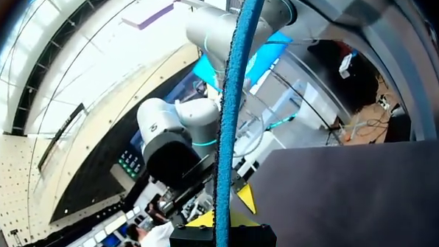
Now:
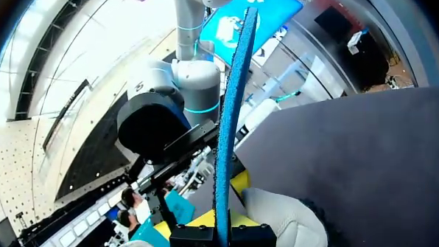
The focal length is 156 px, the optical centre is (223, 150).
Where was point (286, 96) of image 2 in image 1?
[279, 122]
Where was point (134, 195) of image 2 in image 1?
[137, 228]
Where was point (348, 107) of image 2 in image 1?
[349, 156]
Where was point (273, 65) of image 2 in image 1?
[266, 93]
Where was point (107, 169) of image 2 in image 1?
[102, 195]
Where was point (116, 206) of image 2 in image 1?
[113, 233]
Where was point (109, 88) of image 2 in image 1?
[104, 114]
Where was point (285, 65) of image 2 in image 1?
[278, 93]
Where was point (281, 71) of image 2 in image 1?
[275, 100]
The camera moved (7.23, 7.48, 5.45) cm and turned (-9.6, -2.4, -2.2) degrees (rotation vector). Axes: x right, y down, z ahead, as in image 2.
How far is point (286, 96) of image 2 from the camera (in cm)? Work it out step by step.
In image 1: (279, 122)
Lens distortion: too large to triangulate
Depth by eye ≈ 350.1 cm
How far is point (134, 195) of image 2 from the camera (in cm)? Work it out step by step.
In image 1: (137, 228)
Lens distortion: too large to triangulate
Depth by eye ≈ 132.3 cm
